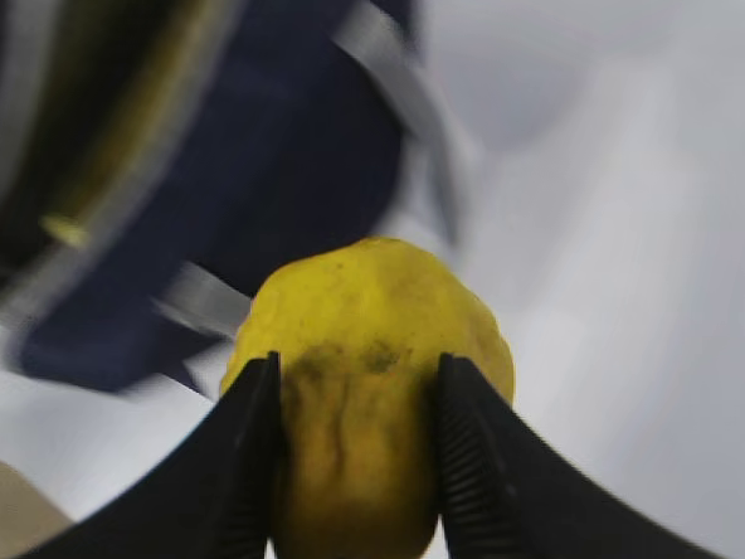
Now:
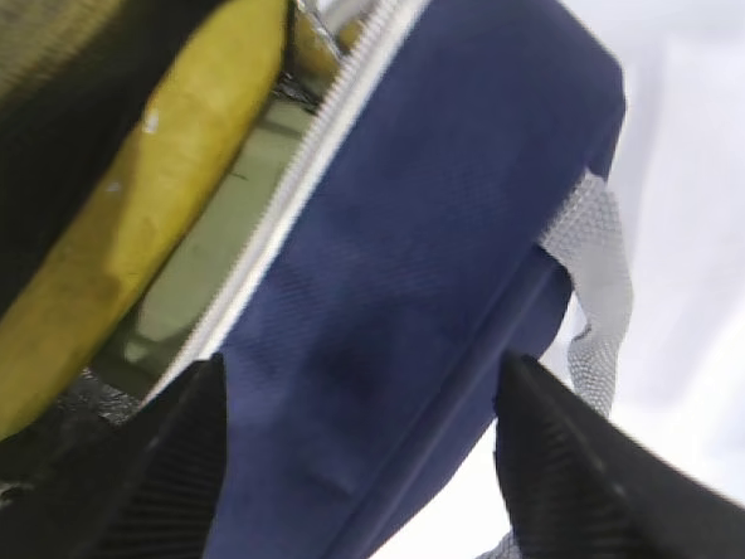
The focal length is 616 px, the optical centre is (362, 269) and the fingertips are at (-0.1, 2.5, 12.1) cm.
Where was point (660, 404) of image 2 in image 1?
[564, 312]
